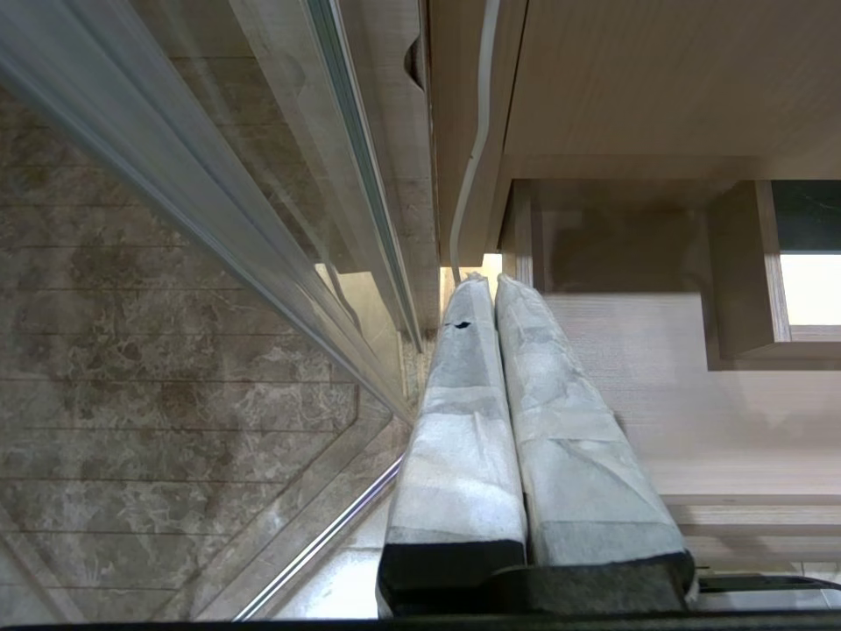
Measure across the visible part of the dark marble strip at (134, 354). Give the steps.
Real size ≈ 6.5 cm
Opposite edges: (134, 335), (134, 380)
Size in pixels = 380 - 335 = 45 px
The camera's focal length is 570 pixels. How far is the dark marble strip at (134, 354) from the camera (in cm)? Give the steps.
Distance = focal length · real size / size in pixels = 570 · 6.5 / 45 = 82.3 cm
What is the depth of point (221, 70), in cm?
92.3
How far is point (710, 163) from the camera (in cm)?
48.3
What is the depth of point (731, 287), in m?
0.595
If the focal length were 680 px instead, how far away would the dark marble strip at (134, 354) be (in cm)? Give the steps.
Distance = focal length · real size / size in pixels = 680 · 6.5 / 45 = 98.2 cm
